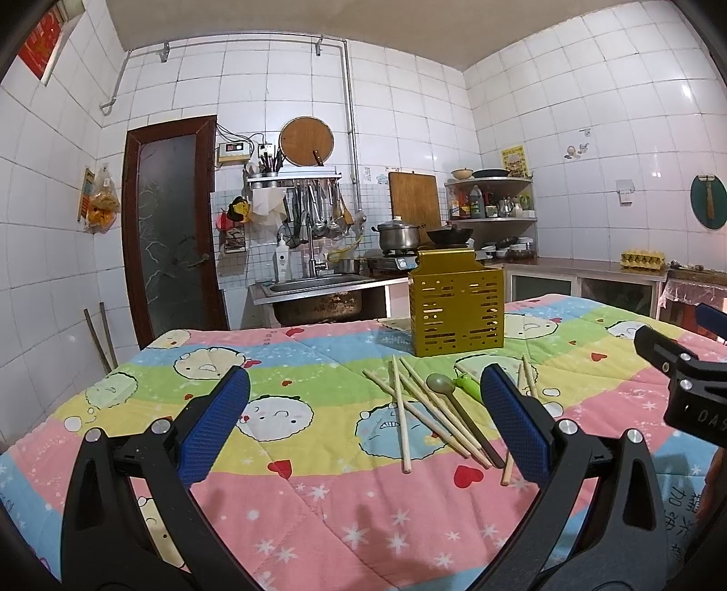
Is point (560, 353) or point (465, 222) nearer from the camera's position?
point (560, 353)

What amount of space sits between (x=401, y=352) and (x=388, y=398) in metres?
0.140

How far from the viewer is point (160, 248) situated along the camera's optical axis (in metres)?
1.369

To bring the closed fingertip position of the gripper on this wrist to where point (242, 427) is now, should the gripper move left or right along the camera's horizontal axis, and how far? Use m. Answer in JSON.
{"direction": "left", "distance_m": 0.130}

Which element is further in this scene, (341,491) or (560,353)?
(560,353)

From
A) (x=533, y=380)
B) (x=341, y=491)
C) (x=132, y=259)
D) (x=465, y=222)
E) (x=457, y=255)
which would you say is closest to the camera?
(x=341, y=491)

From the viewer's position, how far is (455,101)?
213.8 centimetres

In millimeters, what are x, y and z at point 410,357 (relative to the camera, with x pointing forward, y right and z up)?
(426, 73, -105)

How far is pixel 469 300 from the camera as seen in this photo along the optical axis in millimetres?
415

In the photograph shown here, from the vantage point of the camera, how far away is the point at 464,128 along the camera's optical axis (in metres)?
2.194

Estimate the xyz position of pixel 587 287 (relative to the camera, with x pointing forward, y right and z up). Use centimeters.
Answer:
(118.7, 123.9, 1.4)

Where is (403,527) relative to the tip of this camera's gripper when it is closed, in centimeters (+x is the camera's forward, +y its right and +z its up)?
(0.6, 2.7, -12.5)

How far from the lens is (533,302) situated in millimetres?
607

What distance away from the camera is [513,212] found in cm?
189.0

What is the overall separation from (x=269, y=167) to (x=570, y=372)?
5.599ft

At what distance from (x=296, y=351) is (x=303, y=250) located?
1289mm

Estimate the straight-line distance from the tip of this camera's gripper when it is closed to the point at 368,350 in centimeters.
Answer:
33.7

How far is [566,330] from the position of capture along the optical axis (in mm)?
405

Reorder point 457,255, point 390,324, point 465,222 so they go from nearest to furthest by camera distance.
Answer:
point 457,255 < point 390,324 < point 465,222

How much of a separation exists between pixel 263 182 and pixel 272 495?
1616mm

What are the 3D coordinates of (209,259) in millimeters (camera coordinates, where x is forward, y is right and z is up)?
(1495, -921, 178)

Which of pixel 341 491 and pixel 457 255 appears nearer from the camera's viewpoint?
pixel 341 491

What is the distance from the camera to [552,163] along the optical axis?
1.648m

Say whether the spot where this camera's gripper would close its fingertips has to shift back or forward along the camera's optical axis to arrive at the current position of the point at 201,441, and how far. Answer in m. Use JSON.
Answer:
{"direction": "back", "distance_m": 0.065}

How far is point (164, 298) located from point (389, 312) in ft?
4.435

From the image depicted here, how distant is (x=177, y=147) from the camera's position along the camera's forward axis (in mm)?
1315

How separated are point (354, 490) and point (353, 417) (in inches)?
4.14
